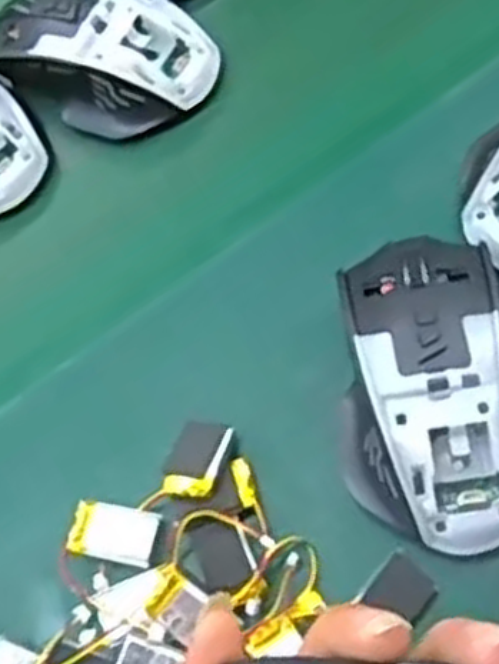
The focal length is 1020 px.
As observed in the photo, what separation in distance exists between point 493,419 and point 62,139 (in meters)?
0.25

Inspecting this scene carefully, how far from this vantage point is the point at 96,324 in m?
0.46

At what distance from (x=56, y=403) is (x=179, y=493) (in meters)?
0.09

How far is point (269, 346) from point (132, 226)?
0.312 ft

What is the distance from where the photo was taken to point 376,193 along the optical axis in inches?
17.50

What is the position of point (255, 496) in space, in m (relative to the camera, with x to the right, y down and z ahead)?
(0.002, 0.061, 0.389)

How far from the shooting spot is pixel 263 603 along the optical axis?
37.3 cm

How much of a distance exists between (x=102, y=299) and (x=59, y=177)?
68mm

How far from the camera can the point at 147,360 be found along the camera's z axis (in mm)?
440

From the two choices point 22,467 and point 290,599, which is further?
point 22,467

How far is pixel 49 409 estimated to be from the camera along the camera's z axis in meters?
0.44

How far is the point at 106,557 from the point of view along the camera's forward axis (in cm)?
38.3

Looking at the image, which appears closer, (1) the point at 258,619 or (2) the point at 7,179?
(1) the point at 258,619

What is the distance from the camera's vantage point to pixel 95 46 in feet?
1.51

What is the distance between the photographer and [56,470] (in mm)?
426

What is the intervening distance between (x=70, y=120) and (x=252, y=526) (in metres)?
0.22

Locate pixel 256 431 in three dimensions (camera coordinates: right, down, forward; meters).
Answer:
(0.003, 0.040, 0.412)

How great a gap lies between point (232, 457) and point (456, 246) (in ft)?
0.39

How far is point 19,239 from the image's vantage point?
47.8cm

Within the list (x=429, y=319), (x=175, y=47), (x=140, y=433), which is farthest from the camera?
(x=175, y=47)

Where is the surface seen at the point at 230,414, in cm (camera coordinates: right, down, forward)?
(-0.8, 3.3, 41.9)

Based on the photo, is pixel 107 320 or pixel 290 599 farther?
pixel 107 320

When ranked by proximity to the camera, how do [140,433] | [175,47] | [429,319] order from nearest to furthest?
[429,319] → [140,433] → [175,47]
